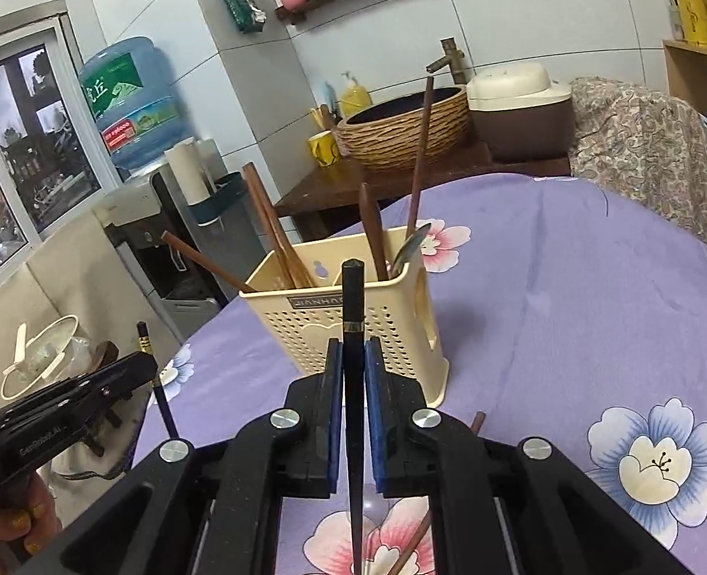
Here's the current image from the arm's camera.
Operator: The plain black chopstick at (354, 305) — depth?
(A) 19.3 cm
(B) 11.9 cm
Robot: B
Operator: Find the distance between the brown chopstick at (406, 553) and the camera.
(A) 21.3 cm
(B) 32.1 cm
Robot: A
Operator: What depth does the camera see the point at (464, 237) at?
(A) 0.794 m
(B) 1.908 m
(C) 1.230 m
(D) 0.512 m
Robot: D
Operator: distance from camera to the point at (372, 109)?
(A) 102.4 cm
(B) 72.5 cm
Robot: A
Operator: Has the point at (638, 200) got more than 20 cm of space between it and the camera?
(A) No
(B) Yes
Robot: B
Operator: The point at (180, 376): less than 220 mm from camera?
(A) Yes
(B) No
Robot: B
